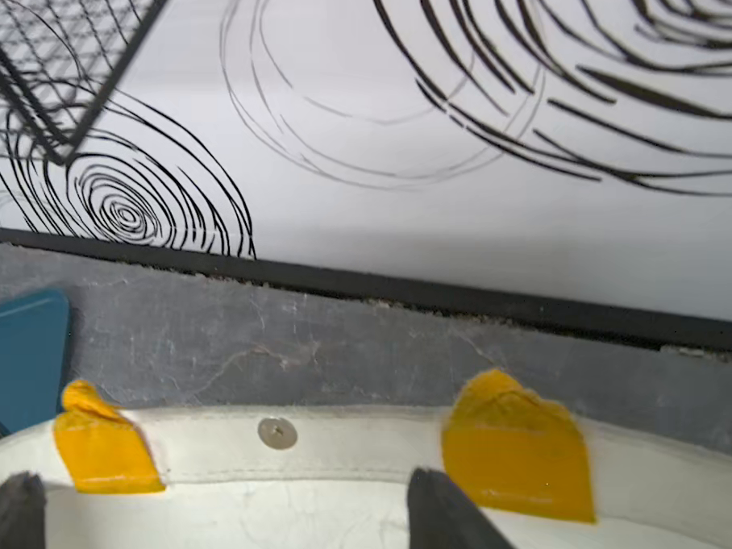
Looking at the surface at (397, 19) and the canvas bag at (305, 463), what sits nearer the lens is the canvas bag at (305, 463).
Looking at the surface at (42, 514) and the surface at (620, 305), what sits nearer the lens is the surface at (42, 514).
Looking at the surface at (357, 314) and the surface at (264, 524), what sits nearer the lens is the surface at (264, 524).
